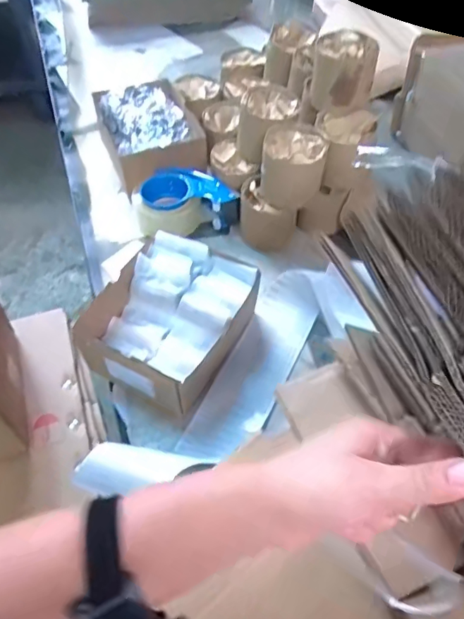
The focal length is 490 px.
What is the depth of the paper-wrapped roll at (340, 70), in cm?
71.9
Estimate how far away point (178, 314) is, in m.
0.605
